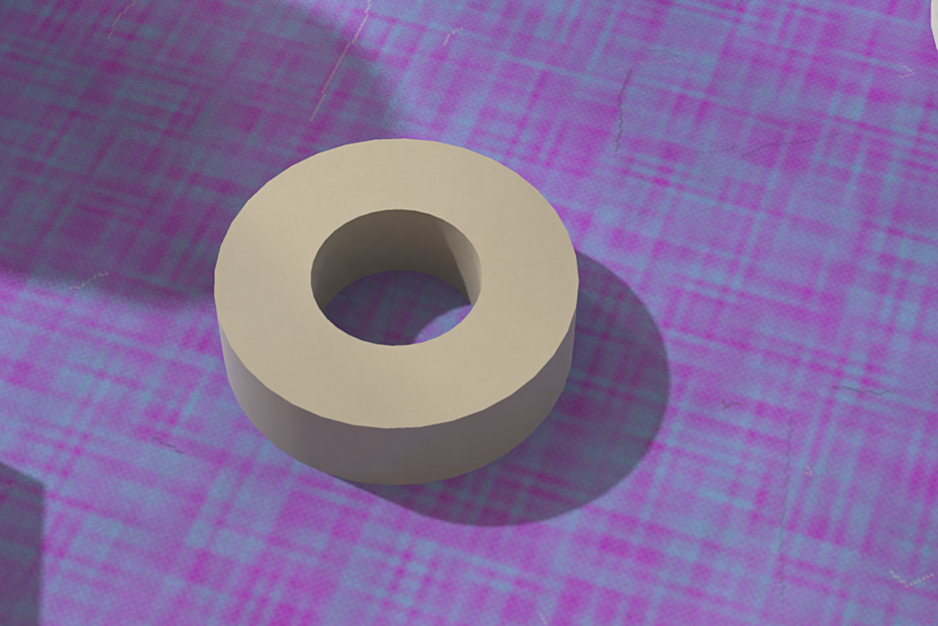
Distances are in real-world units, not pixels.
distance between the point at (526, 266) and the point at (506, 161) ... 0.046 m
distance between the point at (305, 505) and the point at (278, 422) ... 0.016 m
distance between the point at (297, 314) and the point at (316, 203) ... 0.026 m
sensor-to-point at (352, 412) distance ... 0.364 m
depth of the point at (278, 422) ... 0.374 m
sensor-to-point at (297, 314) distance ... 0.377 m
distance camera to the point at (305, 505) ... 0.375 m
